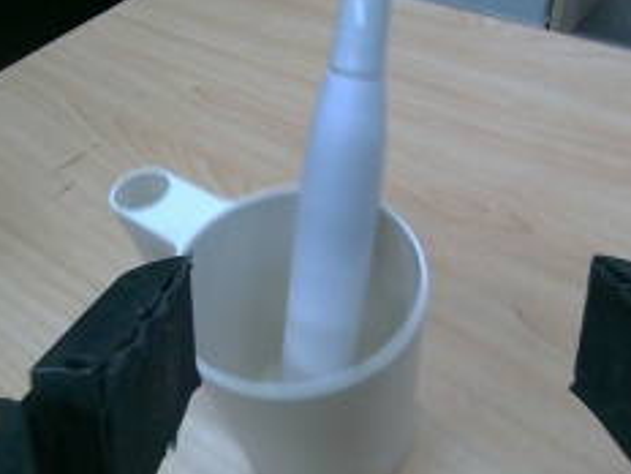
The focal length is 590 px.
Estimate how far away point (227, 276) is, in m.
0.202
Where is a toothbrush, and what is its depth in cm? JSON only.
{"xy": [338, 208], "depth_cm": 16.4}
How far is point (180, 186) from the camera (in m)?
0.205
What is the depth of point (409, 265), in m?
0.184
